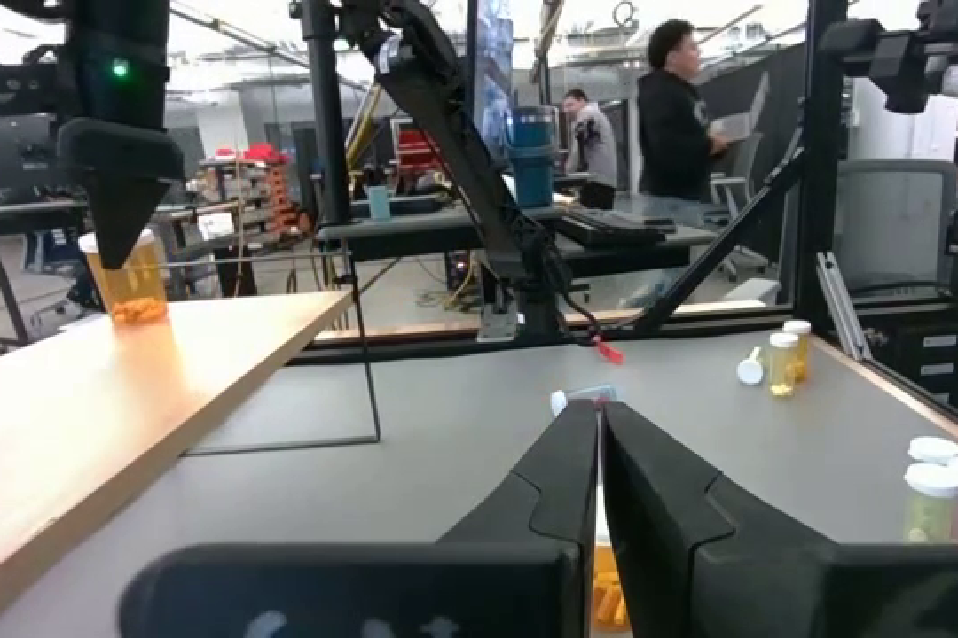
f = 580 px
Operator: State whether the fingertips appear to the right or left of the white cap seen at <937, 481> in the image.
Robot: left
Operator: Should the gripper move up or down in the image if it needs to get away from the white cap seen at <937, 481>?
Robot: up
